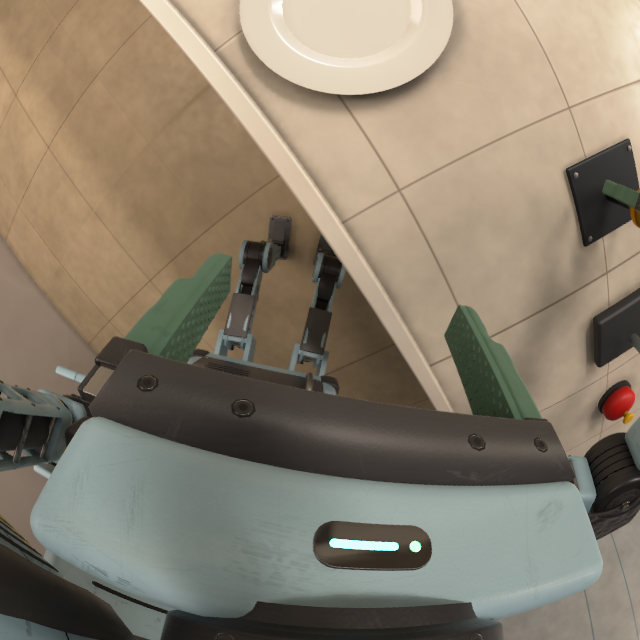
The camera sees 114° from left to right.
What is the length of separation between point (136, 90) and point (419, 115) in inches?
53.85

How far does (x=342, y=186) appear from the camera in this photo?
395 millimetres

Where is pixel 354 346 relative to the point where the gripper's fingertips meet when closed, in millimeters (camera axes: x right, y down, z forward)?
(168, 150, 1519)

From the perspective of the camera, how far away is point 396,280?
18.31 inches

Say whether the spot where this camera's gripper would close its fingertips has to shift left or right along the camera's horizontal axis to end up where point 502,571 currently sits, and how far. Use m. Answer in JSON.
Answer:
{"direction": "right", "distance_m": 0.019}

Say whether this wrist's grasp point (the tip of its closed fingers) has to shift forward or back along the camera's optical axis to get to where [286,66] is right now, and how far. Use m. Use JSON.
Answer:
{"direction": "forward", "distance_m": 0.146}

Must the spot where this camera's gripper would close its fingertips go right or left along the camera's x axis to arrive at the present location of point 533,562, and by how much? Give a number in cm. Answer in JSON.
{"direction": "right", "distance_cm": 2.6}

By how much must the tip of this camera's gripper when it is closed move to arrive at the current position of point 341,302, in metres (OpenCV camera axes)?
(0.091, -0.073, 1.379)

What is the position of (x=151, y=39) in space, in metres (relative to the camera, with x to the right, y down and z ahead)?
(-0.720, -1.199, 0.862)

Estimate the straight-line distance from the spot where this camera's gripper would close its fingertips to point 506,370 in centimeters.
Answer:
8.0

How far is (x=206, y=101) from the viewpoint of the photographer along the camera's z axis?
104.4 cm

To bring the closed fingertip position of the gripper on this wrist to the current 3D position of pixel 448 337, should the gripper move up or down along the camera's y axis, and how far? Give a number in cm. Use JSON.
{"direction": "down", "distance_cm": 2.0}

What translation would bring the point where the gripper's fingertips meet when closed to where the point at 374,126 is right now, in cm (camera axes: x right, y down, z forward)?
(5.6, -23.1, 19.6)

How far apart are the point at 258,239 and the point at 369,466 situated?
1.410 meters

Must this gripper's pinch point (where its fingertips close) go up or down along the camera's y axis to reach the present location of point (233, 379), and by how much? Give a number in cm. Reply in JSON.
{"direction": "down", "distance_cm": 2.3}

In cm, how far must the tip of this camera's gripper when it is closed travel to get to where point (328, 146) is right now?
30.0

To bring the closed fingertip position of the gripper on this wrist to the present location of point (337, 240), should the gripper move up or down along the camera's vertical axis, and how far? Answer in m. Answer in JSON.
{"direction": "up", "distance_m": 0.096}

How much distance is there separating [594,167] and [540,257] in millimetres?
176

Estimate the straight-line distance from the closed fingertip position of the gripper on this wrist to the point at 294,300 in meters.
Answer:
1.400

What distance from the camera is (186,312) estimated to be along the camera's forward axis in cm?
10.1
